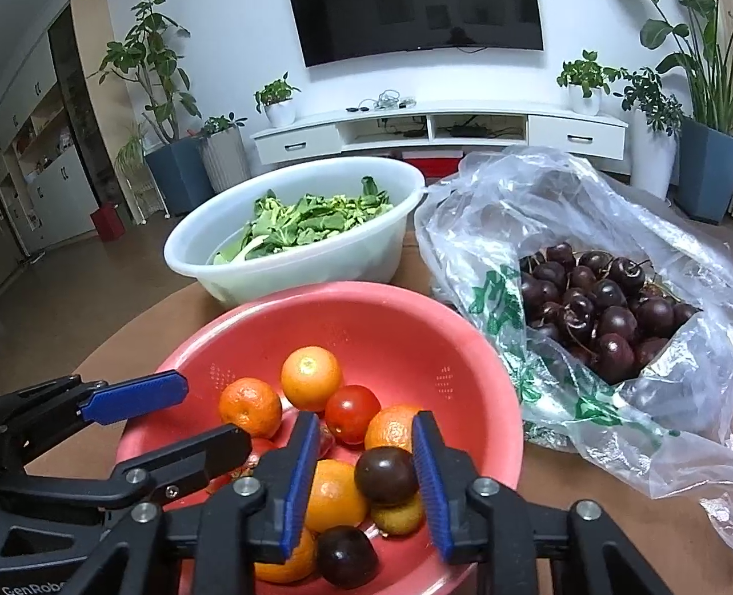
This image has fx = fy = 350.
how far away is the point at <408, 246> from the camera in this shot
=> Around 34.9 centimeters.
how far away is the point at <523, 119> from the camera in this shot
=> Around 148.4 centimeters.
Less than 30 centimeters from the camera: is that where the point at <517, 477> is?
=> Yes.
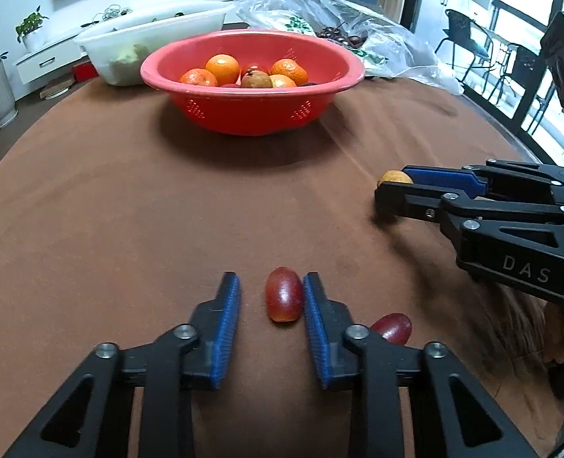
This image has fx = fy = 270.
how far away is the point at <256, 145> from the camera in this shot
=> Around 20.0 centimeters.
how far away is the point at <224, 5> from the camera in this shot
=> Around 28.4 centimeters.
Less than 10 centimeters from the camera: is that where the point at <187, 347> is?
=> Yes.
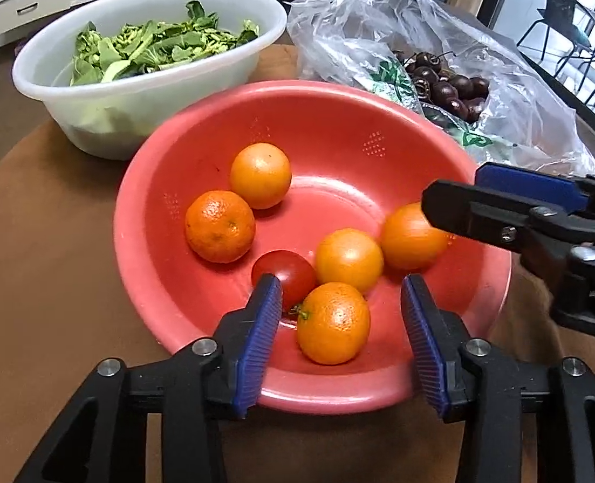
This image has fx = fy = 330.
how far away is the point at <527, 144> from the camera in this shot
=> Around 24.5 centimeters.
how far away is the point at <262, 75> from the camera in this shot
=> Around 30.9 centimeters.
Less than 20 centimeters from the camera: is that where the point at <268, 319> is?
=> Yes.
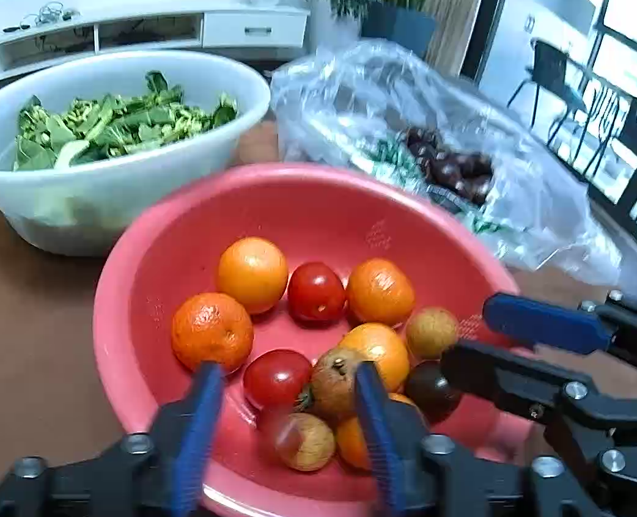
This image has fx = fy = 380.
how far away is the point at <511, 355> from the camera in this shot
=> Around 11.0 centimeters.
how far away is the point at <213, 373> from the camera in this shot
=> Around 11.0 centimeters.
Less than 40 centimeters from the camera: is that where the point at <377, 47> is?
=> Yes.
